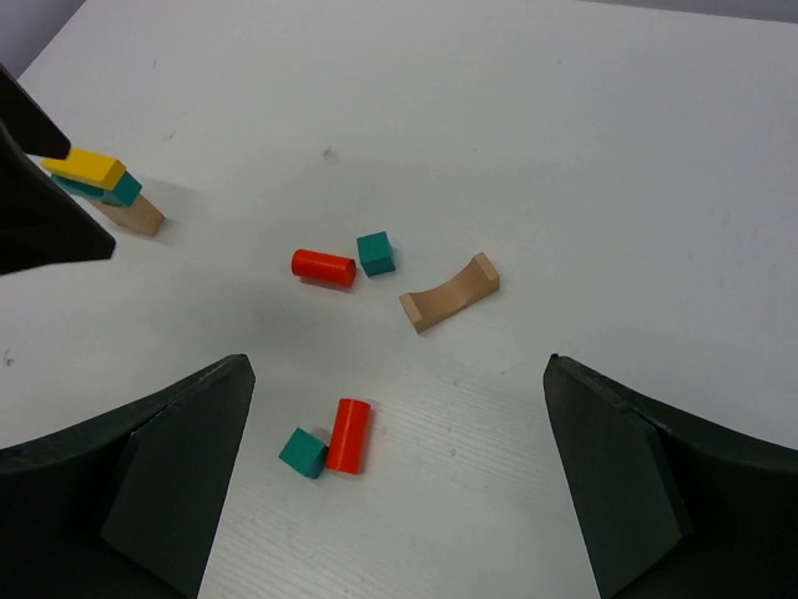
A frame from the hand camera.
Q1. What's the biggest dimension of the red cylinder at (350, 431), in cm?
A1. about 4.8 centimetres

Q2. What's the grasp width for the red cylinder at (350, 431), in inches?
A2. about 0.9 inches

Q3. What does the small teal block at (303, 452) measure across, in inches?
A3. about 1.2 inches

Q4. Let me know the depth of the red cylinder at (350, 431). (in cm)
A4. about 34.3 centimetres

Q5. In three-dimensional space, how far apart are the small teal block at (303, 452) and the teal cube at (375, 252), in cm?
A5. about 16.1 centimetres

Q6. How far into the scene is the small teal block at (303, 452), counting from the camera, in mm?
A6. about 340 millimetres

